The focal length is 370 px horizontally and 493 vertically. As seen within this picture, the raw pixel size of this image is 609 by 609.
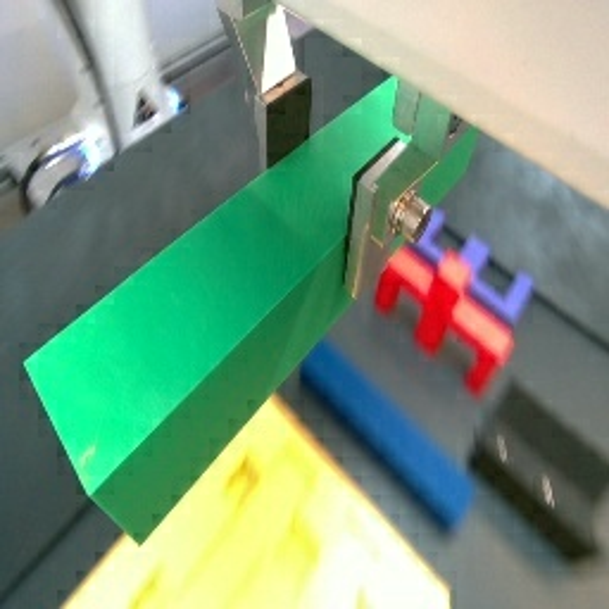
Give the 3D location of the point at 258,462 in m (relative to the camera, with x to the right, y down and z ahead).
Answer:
(-0.037, 0.110, 0.351)

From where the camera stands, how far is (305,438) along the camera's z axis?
363 millimetres

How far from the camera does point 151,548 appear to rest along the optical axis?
12.35 inches

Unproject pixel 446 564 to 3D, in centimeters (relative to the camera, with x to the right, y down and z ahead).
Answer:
(14.6, 19.0, 36.2)

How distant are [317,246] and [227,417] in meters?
0.05

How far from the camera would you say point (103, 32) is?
431 mm

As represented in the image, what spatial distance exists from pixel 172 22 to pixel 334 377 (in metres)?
0.72

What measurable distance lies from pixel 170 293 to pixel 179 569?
26.5 cm

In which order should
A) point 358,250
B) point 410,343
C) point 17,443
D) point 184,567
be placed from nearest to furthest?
1. point 358,250
2. point 184,567
3. point 17,443
4. point 410,343

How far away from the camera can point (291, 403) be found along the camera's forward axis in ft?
1.44

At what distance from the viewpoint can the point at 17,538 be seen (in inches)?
13.54

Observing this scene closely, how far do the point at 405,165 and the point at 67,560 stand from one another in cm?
41.7

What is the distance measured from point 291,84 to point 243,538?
29.3cm

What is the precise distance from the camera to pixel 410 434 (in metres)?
0.38

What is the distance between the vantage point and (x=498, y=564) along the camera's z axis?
362mm

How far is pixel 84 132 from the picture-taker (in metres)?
0.53

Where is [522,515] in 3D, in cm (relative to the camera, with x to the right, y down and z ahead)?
(23.0, 16.0, 37.8)

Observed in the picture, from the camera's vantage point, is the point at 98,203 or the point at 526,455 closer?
the point at 98,203

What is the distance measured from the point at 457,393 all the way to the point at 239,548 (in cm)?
28.6

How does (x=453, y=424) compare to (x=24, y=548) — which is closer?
(x=24, y=548)

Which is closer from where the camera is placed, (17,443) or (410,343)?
(17,443)

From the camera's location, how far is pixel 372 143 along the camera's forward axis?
150 mm

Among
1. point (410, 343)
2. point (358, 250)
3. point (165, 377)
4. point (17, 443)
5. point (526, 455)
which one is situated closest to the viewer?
point (165, 377)
